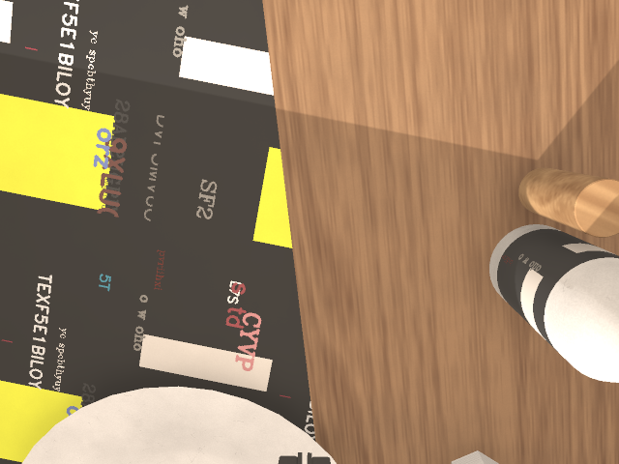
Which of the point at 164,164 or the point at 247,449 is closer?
the point at 164,164

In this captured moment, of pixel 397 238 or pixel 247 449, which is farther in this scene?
pixel 247 449

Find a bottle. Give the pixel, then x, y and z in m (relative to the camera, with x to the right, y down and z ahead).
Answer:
(563, 294), at (0.107, 0.026, 0.218)

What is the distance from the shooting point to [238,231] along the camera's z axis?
1.028 ft

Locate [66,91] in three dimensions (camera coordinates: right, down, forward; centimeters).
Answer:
(-14.2, -8.2, 30.1)

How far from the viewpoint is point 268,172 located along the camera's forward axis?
30.6 cm

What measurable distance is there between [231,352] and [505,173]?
0.199 m

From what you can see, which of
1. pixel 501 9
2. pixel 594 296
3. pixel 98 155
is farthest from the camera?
pixel 98 155

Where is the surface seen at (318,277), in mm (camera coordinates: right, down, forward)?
(6, 28, 316)

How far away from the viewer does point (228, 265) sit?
0.318 m

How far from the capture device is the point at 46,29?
0.295 meters

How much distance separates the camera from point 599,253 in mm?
231

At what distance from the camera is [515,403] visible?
1.072 feet

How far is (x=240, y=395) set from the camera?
1.096ft

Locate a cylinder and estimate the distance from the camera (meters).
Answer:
(573,200), 0.234 meters

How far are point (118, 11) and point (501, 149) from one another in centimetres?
23.2

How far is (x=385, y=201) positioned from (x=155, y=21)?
0.547 feet

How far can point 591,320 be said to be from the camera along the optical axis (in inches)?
7.99

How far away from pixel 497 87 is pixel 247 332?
208mm
